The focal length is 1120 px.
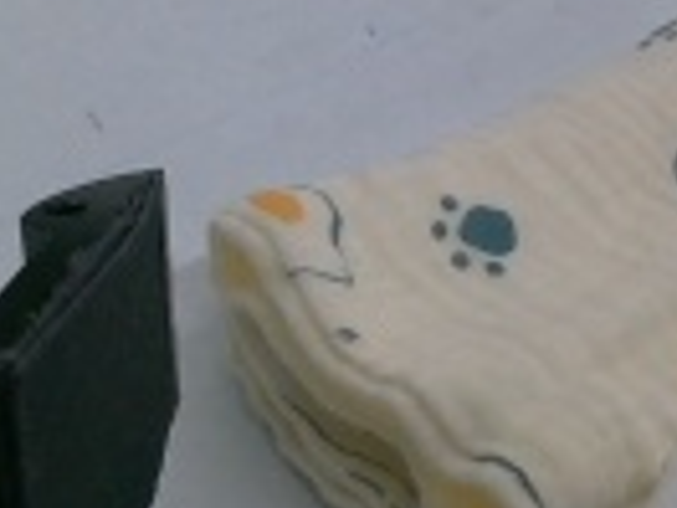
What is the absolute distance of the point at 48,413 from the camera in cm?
7.6

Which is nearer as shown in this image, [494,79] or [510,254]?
[510,254]

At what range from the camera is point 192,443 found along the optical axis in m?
0.182

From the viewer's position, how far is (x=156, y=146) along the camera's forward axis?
217mm

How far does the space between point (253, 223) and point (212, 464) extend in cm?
4.0

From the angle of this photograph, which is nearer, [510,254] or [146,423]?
[146,423]

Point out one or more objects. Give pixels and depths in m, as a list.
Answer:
- cloth [607, 351]: 0.169 m

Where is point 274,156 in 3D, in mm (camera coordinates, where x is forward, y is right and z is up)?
(221, -12, 19)

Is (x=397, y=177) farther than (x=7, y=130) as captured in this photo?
No

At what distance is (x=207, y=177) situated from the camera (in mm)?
215

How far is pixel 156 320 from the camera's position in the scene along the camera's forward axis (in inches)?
3.88

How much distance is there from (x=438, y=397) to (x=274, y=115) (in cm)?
9.1

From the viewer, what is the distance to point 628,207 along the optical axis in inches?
7.68

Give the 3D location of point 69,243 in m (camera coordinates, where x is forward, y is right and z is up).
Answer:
(0.089, -0.021, 0.001)

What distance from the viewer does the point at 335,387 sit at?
0.161 meters

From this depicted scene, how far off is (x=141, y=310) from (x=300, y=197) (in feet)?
0.286

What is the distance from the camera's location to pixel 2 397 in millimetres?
71

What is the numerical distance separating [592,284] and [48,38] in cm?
12.2
